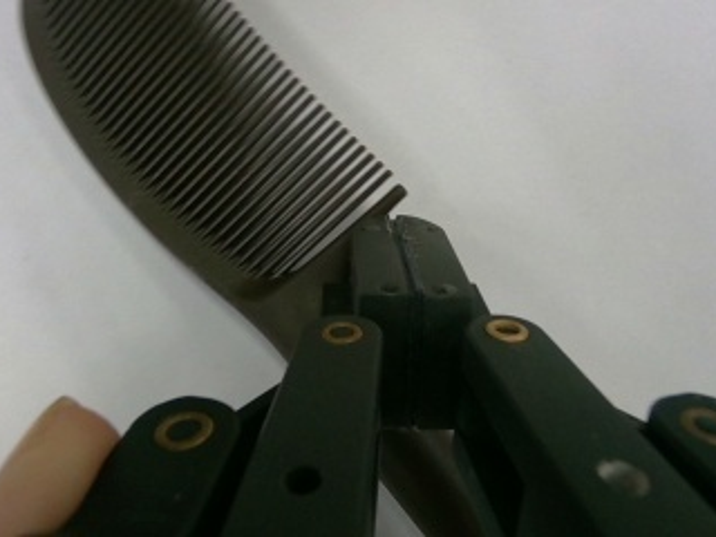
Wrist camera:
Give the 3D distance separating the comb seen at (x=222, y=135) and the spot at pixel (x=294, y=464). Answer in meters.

0.072 m.

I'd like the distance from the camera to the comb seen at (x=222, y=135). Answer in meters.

0.100 m.

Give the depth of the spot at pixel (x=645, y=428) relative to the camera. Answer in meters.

0.061 m.

